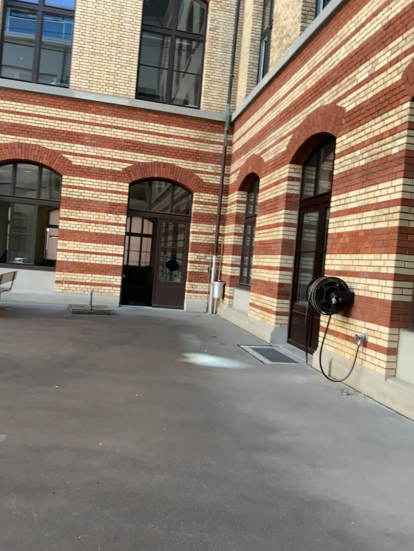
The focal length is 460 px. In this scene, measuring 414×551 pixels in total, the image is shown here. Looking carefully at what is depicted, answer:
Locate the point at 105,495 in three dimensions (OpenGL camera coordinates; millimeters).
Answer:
(-579, -1254, -2604)

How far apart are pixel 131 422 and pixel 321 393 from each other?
206 centimetres

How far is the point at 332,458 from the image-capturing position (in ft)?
10.7

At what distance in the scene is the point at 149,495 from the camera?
2633mm

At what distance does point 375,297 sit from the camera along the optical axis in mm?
4988

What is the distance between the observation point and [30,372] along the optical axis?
494 cm

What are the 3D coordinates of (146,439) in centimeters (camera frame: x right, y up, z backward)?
(-46, -123, -343)

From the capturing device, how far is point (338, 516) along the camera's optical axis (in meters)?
2.52

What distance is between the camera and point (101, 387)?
462cm

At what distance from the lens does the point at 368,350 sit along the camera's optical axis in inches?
196

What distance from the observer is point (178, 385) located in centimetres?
486

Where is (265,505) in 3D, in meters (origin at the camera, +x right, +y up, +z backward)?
(0.32, -1.31, -2.58)

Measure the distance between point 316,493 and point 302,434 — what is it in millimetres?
913

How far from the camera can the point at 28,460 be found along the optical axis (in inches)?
116

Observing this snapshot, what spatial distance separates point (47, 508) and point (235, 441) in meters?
1.48
